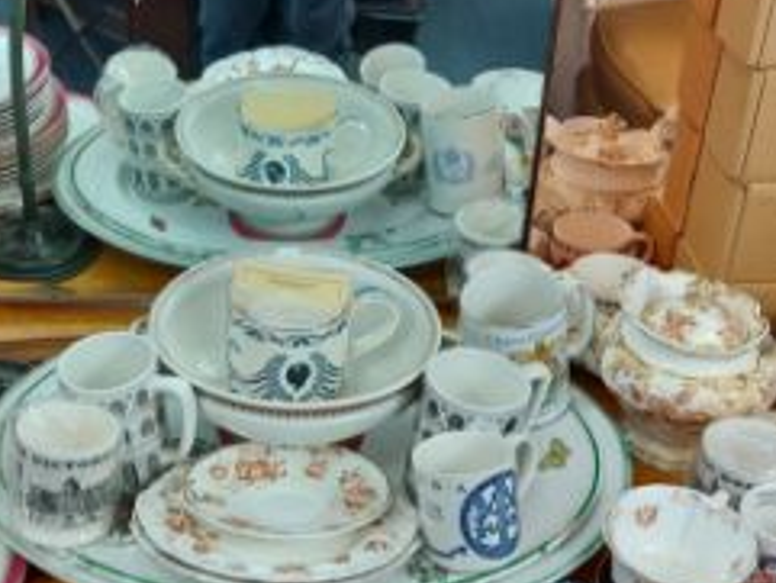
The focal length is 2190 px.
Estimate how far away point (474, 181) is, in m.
1.792
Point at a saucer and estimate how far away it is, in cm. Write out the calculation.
Location: (288, 491)
Endpoints: (185, 491), (388, 494)
Apparent size = √((388 - 185)² + (494 - 491)²) = 203 px
Real size ≈ 14.7 cm
Distance = focal length · real size / apparent size = 2190 · 14.7 / 203 = 158.6 cm
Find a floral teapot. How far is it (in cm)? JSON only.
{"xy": [700, 362], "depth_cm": 163.4}
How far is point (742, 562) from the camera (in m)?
1.534
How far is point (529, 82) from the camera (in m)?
1.714
